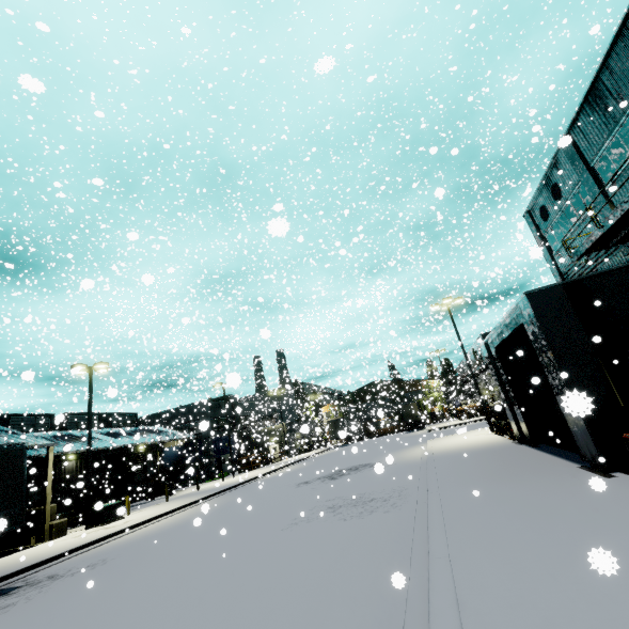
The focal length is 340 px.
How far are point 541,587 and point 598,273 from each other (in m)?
8.63

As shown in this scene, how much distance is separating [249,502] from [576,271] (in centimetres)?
2486

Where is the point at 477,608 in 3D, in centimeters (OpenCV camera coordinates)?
(198, 355, 419)

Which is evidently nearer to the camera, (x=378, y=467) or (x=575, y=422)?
(x=378, y=467)

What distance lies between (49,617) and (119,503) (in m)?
16.0

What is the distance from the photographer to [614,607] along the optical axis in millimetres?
3654

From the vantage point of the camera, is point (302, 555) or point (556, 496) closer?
point (556, 496)

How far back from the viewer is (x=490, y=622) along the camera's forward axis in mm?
3878

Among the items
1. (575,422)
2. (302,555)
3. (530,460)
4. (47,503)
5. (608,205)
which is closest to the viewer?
(302,555)

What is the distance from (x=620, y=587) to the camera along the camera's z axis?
3.94 m

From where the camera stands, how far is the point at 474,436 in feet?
77.7

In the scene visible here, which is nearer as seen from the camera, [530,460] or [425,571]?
[425,571]

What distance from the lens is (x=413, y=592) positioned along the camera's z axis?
5309 millimetres

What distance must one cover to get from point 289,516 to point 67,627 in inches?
284

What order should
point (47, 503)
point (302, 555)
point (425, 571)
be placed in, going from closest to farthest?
1. point (425, 571)
2. point (302, 555)
3. point (47, 503)

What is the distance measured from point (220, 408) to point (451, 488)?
1799 inches

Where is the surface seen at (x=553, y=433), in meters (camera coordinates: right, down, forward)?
(8.96, 4.44, 12.82)

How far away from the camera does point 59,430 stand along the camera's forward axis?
129ft

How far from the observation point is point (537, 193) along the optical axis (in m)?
24.1

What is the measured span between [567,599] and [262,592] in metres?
5.31

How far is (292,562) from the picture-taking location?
26.5ft

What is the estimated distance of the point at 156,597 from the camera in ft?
25.7

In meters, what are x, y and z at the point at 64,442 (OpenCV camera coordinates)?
(-23.30, 11.95, 32.34)
